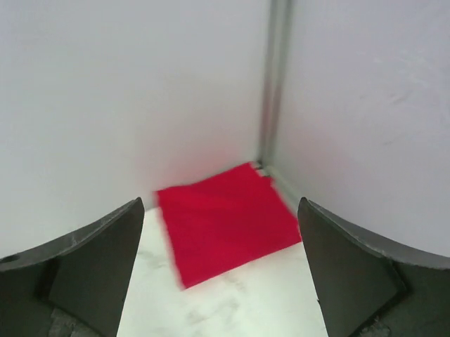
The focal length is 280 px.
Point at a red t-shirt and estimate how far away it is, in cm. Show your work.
Position in the image: (225, 228)
Edges: (169, 240), (285, 204)
Size in pixels = √((285 − 169)² + (240 − 204)²) = 121 px
True size ≈ 23.7 cm
Distance from the camera = focal length × true size ÷ size in pixels = 280 × 23.7 ÷ 121 = 54.8 cm
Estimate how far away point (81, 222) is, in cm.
50.8
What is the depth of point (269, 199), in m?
0.563
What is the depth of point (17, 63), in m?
0.300
